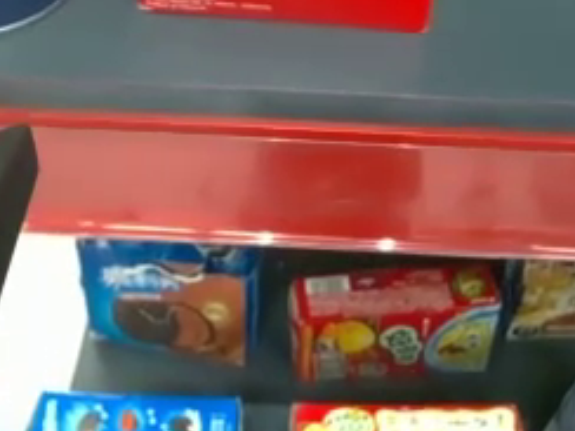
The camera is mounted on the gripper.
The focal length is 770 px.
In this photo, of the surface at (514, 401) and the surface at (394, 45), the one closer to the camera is the surface at (394, 45).
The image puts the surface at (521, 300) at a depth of 59.2 cm.
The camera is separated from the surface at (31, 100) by 22.9 cm.
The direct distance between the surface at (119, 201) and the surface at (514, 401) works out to 44.9 cm.
